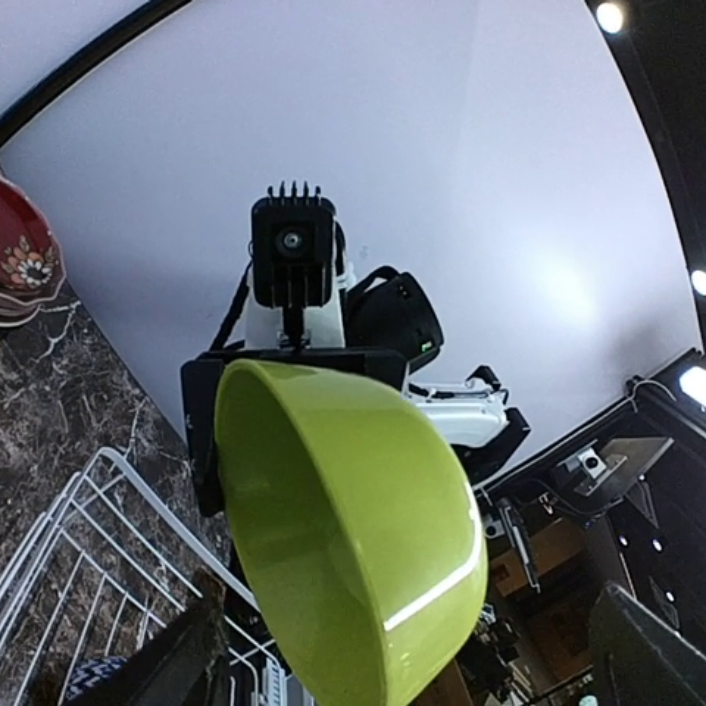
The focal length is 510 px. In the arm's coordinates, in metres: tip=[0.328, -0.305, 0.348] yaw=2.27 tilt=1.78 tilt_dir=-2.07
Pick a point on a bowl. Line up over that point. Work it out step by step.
Bowl: at (355, 515)
Spot straight below the gripper: (411, 622)
Error right in the image ≈ -0.025 m
Error up in the image ≈ 0.001 m
Image right, in the arm's axes = (cos(yaw), sin(yaw)) = (cos(2.27), sin(2.27)) = (-0.644, 0.765)
Image up, in the arm's axes = (-sin(yaw), cos(yaw)) = (-0.765, -0.644)
Move = error right × image right + error up × image up = -0.025 × (-0.644, 0.765) + 0.001 × (-0.765, -0.644) = (0.015, -0.020) m
Target = tip + move = (0.328, -0.305) + (0.015, -0.020) = (0.343, -0.325) m
Length of the move = √(0.015² + (-0.020)²) = 0.025 m
Lined up before the move (within 0.02 m)? 0.025 ≥ 0.02, so no
